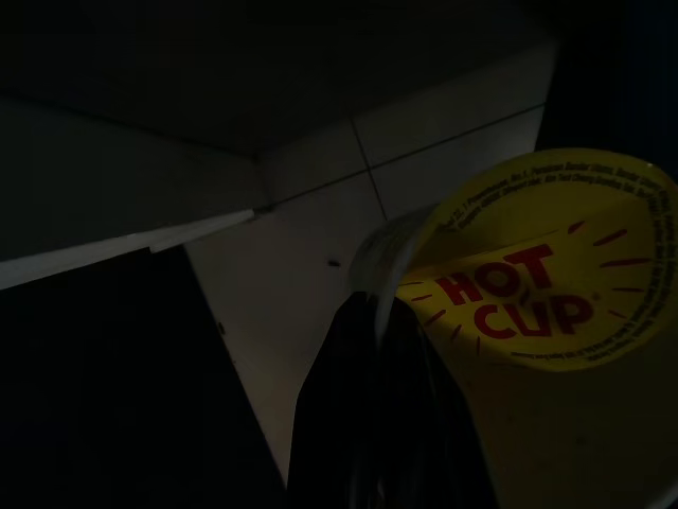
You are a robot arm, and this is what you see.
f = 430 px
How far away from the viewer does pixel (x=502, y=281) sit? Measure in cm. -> 13.7
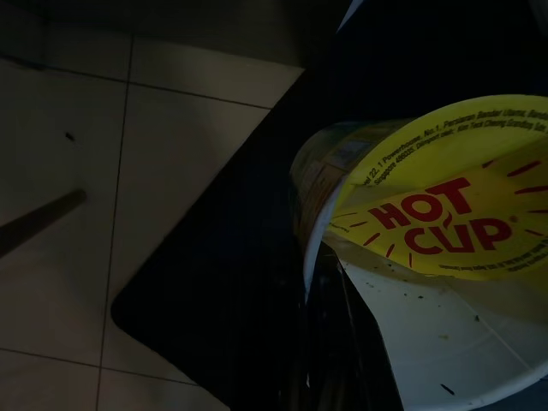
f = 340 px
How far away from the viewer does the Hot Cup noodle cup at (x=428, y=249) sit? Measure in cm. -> 13.2
